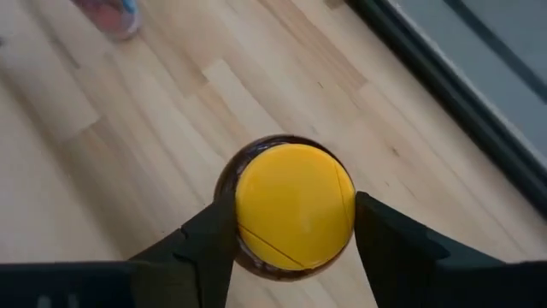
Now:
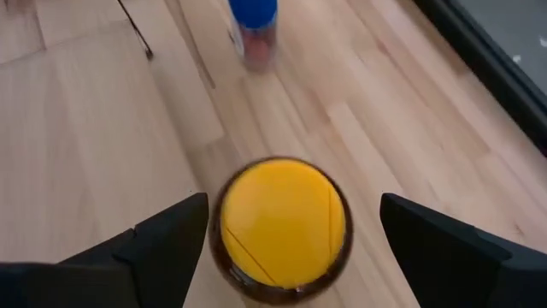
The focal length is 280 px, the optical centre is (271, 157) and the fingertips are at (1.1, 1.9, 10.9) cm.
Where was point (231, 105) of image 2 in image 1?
[101, 84]
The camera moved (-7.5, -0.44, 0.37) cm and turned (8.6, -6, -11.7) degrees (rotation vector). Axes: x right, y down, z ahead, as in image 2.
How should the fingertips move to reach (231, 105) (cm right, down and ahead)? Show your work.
Same point in image 1: (101, 84)
Lens distortion: small
With the camera's turn undone = (101, 84) rotated by (-8.6, 6, 11.7) degrees = (156, 103)
Parallax in x = 156 − 231 = -75 px
Pixels from centre = 156 − 271 = -115 px
Depth = (focal length × move right − pixels from centre × move ahead) ÷ parallax = (280 × (-7.5) − (-115) × 0.37) ÷ (-75) = (-2100 − (-42.55)) ÷ (-75) = -2057.45 ÷ (-75) = 27.4 cm
Right of the camera = (x − centre x) × depth ÷ focal length = (231 − 271) × 27.4 ÷ 280 = -3.9 cm
Down from the camera = (y − centre y) × depth ÷ focal length = (105 − 157) × 27.4 ÷ 280 = -5.1 cm
Offset = (right, down, depth) − fingertips = (-3.9, -5.1, 27.4) − (1.1, 1.9, 10.9) = (-5.0, -7.0, 16.5) cm
Is that point where the fingertips would close? no
